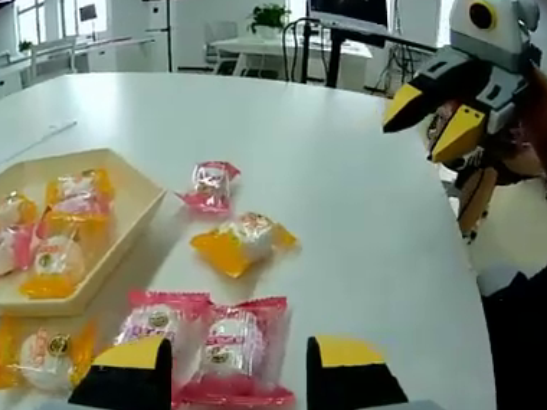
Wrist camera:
**Question:** When rendering a z-buffer whose values increase with distance from the camera, which has the larger value, the pink packet at (239, 366) or the yellow packet at (246, 239)?
**Answer:** the yellow packet

**Question:** If the camera moved only as far as the pink packet at (239, 366) is away, would it still fall short of the yellow packet at (246, 239)?
**Answer:** yes

